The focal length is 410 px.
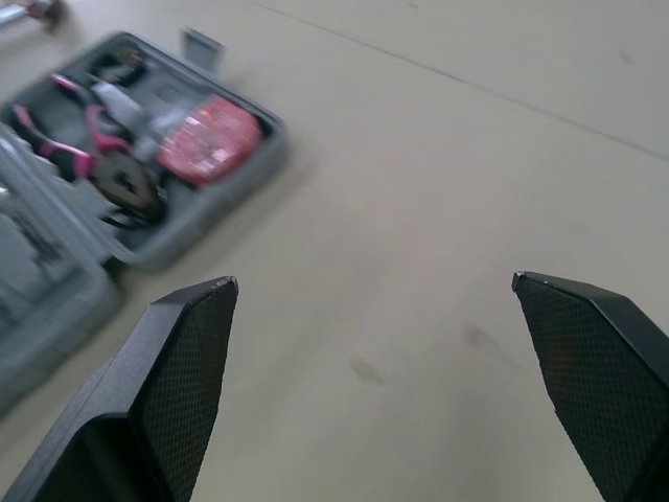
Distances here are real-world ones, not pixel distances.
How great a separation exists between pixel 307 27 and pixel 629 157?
0.801 ft

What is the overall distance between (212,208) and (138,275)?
5.4 centimetres

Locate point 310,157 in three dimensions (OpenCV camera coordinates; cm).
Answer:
(-1.6, -5.7, 25.0)

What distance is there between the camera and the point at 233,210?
0.23 m

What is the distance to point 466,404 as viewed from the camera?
0.14 m

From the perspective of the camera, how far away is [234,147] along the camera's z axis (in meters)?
0.23

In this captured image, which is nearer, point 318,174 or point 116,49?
point 318,174

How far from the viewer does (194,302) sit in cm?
7.5

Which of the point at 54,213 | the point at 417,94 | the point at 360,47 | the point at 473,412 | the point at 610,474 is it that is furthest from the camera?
the point at 360,47

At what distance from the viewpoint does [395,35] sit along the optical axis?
30.5 centimetres

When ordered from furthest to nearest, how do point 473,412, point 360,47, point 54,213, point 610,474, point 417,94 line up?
point 360,47 > point 417,94 > point 54,213 > point 473,412 > point 610,474

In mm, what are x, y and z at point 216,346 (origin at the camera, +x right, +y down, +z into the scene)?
(-25, 20, 86)

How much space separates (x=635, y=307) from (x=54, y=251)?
253mm

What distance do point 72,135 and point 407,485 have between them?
0.953ft

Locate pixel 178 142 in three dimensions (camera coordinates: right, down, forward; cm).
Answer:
(-9.4, -6.4, 24.1)

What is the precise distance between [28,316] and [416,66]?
27.6cm

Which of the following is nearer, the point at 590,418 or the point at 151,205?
the point at 590,418

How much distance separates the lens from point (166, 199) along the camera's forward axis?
23.8 cm

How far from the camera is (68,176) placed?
0.810 ft

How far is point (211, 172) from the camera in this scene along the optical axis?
0.22 meters

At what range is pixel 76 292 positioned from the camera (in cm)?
20.8

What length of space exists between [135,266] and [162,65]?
0.17m

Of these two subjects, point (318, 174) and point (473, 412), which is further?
point (318, 174)
